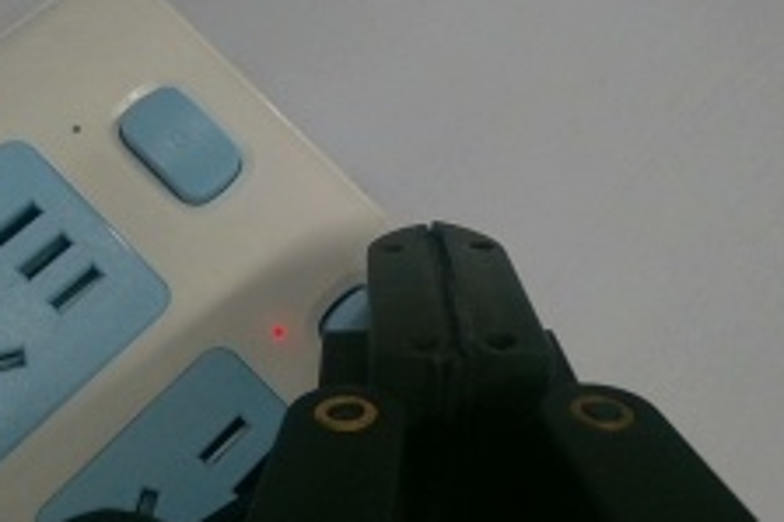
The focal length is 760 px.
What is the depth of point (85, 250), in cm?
10.7
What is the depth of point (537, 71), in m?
0.163
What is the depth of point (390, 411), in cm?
7.2
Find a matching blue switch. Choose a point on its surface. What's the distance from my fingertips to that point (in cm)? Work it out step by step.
Where the fingertips would meet: pixel (422, 292), depth ≈ 11.4 cm
Matching blue switch: pixel (180, 141), depth ≈ 11.3 cm
Forward = object depth - fingertip depth = 11.3 - 11.4 = -0.1 cm
Right of the fingertips ≈ -3.6 cm
Down from the fingertips ≈ -2.2 cm
Straight-line distance = √(forward² + right² + down²) = √((-0.1)² + (-3.6)² + (-2.2)²) = 4.2 cm
